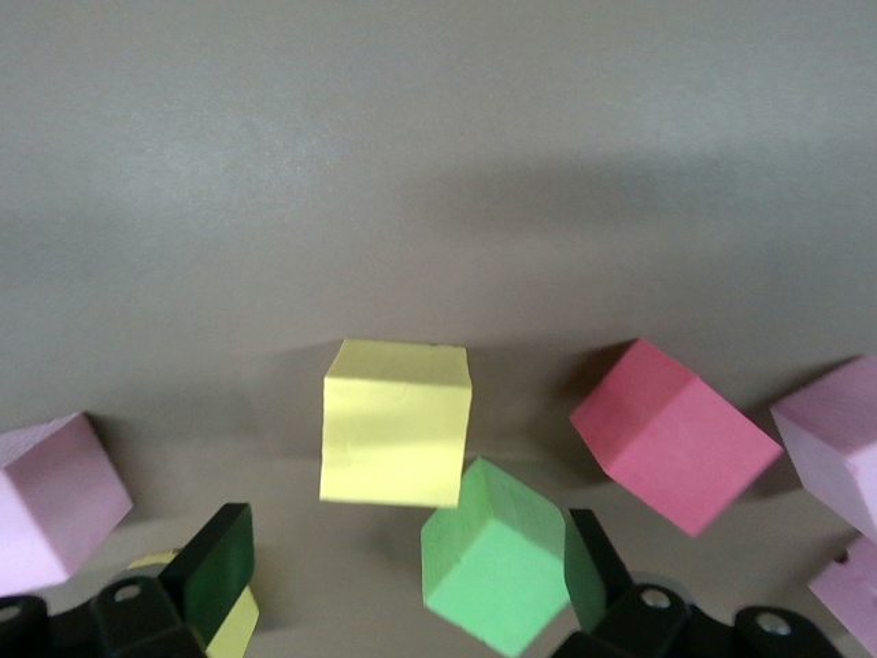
Which one's nearer, the yellow block at (x=398, y=398) or the pink foam cube at (x=826, y=421)? The yellow block.
Any idea how wide the red-pink block at (x=659, y=431) is? (Unit: millimetres) A rough figure will do. Approx. 58mm.
Tell me the distance between the camera and the red-pink block at (x=659, y=431). (Unit: millimetres) A rough figure will do. Approx. 239mm.
How wide does the yellow block at (x=398, y=398) measure? (Unit: millimetres) A rough figure will do. Approx. 63mm.
Work out how far the green block at (x=491, y=549) is from the camera's viewpoint. (Unit: millimetres) A rough figure will do. Approx. 253mm.
